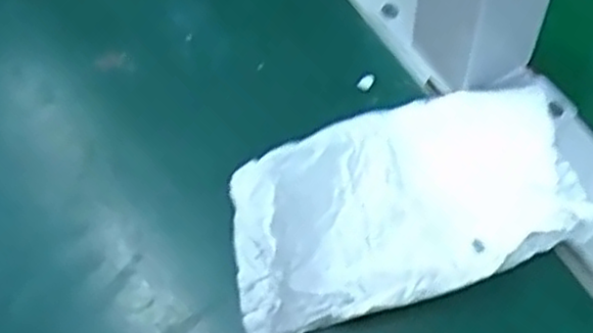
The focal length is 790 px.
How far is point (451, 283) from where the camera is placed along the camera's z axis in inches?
11.64

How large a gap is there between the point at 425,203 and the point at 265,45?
11.1cm

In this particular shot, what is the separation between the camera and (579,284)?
30.2cm

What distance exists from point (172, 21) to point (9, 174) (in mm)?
105

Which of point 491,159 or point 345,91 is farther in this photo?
point 345,91

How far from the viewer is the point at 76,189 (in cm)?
34.1

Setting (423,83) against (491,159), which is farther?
(423,83)

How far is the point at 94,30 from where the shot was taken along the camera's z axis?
0.41 meters

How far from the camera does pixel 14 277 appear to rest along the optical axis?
1.078 feet

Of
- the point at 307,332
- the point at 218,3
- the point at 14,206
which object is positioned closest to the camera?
the point at 307,332

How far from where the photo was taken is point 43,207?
340 mm

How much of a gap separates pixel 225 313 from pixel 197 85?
0.350 ft

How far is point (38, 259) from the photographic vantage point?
1.079 ft

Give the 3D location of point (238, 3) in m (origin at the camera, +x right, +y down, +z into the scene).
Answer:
(-0.027, -0.078, 0.380)

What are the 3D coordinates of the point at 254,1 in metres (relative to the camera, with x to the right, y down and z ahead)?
(-0.020, -0.079, 0.378)

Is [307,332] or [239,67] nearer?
[307,332]

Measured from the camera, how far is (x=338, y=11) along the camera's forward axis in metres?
0.37

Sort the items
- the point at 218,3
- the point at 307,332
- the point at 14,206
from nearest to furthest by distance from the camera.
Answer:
the point at 307,332
the point at 14,206
the point at 218,3

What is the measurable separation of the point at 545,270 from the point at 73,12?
271 millimetres

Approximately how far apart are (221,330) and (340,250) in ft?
0.18

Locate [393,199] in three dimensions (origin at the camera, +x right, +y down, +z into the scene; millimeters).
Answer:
(39, 13, 317)

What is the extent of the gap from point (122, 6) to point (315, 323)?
212 mm

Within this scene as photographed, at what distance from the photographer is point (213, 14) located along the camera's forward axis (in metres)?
0.38
